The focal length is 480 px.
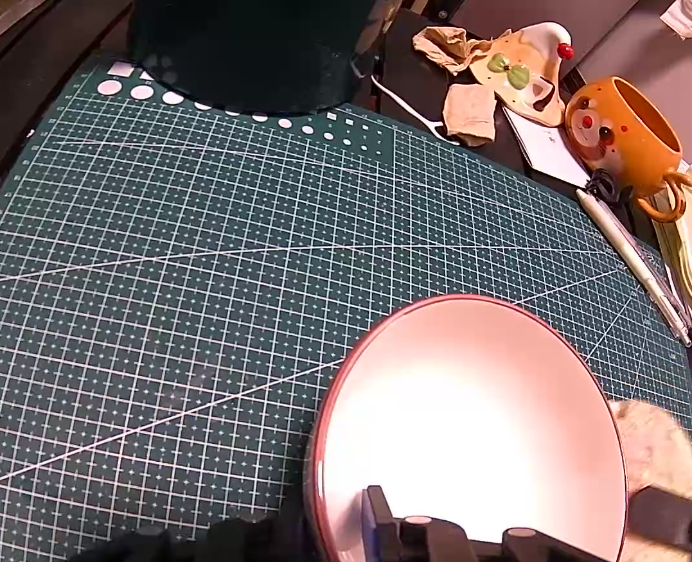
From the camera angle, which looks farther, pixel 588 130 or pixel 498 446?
pixel 588 130

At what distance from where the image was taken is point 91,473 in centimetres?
13.8

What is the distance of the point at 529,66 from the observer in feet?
1.142

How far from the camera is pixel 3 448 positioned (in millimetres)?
129

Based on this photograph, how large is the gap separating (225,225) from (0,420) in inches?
4.87

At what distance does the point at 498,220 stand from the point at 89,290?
223 millimetres

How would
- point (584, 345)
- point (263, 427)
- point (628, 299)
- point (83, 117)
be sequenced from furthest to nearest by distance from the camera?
1. point (628, 299)
2. point (584, 345)
3. point (83, 117)
4. point (263, 427)

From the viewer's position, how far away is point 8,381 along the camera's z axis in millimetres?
141

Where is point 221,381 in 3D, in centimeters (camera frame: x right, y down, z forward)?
(-4.7, 3.7, 17.2)

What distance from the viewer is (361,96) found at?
0.296 meters

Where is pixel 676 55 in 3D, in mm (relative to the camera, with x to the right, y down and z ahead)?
(1068, -825, 1177)

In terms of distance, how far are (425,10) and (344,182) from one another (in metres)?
1.580

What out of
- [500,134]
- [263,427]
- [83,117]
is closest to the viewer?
[263,427]

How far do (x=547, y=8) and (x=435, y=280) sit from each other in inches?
64.06

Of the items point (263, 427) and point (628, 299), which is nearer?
point (263, 427)

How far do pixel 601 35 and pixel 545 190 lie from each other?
5.328 ft

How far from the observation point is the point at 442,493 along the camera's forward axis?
141mm

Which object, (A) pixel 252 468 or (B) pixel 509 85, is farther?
(B) pixel 509 85

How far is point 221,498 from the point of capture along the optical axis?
0.151m

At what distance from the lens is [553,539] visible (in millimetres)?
79

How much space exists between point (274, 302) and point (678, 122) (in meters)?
1.556

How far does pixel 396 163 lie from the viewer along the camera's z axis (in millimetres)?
267

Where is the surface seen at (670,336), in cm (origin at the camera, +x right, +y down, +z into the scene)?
(24.7, 2.9, 30.2)
